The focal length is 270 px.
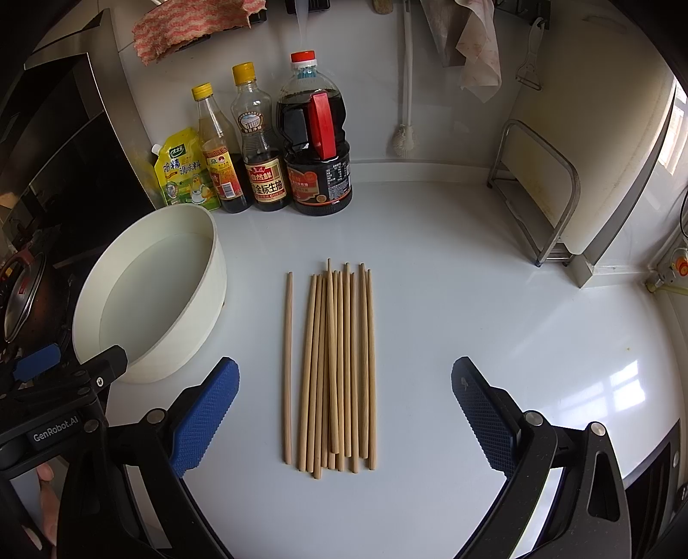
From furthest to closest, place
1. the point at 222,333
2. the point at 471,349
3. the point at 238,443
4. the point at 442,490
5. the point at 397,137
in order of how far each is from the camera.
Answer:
the point at 397,137, the point at 222,333, the point at 471,349, the point at 238,443, the point at 442,490

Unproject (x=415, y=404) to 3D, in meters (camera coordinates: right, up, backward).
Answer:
(0.072, -0.115, -0.250)

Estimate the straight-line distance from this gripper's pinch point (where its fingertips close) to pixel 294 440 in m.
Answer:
0.163

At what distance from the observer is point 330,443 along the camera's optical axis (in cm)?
23.0

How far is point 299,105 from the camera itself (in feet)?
0.902

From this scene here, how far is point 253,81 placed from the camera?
263 millimetres

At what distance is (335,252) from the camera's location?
373 mm

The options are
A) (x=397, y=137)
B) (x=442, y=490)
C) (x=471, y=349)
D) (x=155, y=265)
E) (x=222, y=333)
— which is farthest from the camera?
(x=397, y=137)

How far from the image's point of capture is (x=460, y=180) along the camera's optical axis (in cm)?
45.8

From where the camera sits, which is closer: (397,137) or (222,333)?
(222,333)

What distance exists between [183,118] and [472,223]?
21.47 inches

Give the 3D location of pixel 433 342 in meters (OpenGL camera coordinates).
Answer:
(0.101, -0.056, -0.288)

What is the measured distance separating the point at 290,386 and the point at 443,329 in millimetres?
186

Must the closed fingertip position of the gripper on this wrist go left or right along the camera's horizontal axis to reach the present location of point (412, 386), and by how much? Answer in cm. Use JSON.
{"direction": "right", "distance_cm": 7.0}

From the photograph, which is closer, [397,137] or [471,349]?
[471,349]

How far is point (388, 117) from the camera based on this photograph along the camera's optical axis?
0.373 m

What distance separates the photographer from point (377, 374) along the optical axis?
0.272 m

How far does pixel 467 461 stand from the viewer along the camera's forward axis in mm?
209

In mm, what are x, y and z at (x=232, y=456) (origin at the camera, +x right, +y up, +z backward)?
(-120, -173, -224)

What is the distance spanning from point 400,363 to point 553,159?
35.6 centimetres

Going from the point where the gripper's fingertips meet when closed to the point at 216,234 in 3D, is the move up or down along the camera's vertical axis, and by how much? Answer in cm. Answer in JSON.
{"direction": "up", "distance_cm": 10.8}

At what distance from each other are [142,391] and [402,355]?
1.125 feet

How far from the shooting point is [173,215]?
36.2cm

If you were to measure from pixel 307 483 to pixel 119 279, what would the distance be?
0.449m

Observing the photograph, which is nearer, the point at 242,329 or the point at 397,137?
the point at 242,329

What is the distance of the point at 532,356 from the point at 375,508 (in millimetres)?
251

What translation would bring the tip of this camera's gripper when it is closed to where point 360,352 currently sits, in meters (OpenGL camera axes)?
(0.016, -0.028, -0.156)
